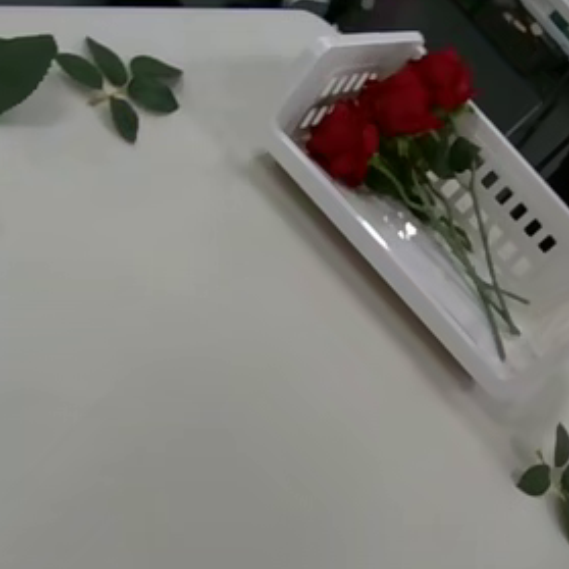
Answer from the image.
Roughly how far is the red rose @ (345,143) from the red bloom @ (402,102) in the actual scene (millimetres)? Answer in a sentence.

As the crow flies, the red rose @ (345,143) to the red bloom @ (402,102) is 76 mm.

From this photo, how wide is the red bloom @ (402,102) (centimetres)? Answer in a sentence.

The true width of the red bloom @ (402,102) is 5.8 cm.

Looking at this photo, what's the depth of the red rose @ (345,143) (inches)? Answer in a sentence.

The red rose @ (345,143) appears at a camera distance of 30.2 in.

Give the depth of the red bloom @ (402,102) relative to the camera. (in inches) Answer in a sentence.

The camera sees the red bloom @ (402,102) at a depth of 31.0 in.

